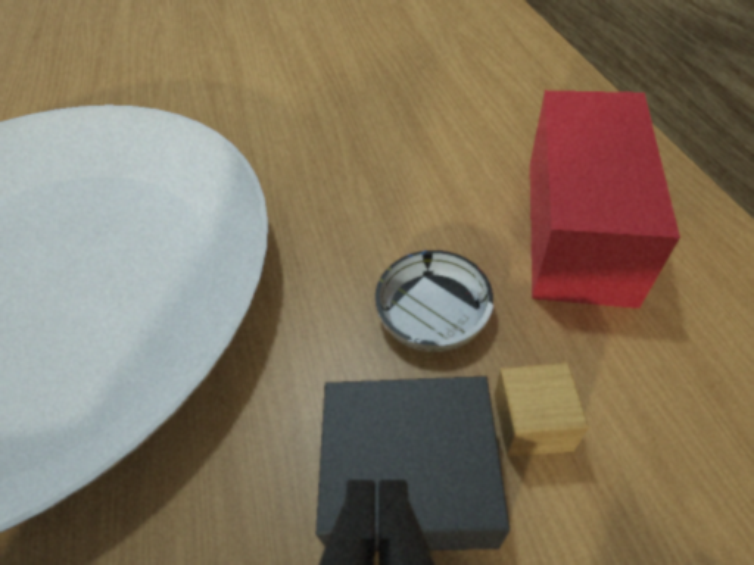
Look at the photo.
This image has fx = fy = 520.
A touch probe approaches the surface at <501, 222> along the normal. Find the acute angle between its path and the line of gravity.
0 deg
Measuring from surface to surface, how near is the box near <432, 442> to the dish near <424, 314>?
25 millimeters
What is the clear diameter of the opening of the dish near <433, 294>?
52 millimeters
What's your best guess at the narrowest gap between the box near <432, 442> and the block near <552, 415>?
7 millimeters
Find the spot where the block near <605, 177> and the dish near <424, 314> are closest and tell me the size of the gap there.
22 millimeters
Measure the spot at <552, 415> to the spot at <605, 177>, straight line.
113 millimeters
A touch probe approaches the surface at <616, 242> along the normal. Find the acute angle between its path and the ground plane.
0 deg
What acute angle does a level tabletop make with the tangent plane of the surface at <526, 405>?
0 deg
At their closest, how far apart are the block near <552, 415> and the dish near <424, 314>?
24 millimeters
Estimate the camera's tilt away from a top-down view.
38 deg
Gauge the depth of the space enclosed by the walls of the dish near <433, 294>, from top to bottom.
12 millimeters
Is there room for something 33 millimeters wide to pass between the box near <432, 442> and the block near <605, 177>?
yes
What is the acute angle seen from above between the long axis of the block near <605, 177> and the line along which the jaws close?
81 deg
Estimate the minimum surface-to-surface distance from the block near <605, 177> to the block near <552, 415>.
49 millimeters
